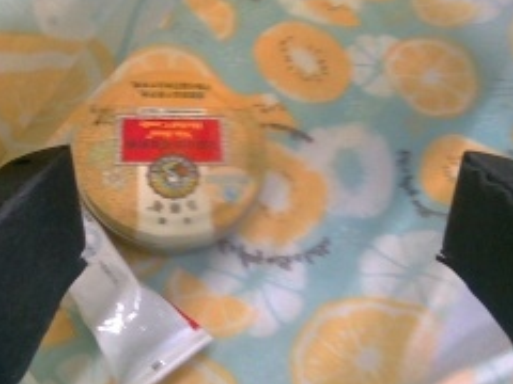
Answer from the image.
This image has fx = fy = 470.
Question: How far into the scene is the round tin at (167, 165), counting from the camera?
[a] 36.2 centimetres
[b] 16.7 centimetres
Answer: b

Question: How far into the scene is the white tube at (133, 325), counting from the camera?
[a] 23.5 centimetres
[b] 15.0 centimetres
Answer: b

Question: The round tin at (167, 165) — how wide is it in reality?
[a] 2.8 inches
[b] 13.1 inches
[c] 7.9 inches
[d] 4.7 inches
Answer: a

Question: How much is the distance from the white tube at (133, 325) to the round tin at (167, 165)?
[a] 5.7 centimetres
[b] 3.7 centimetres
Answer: a

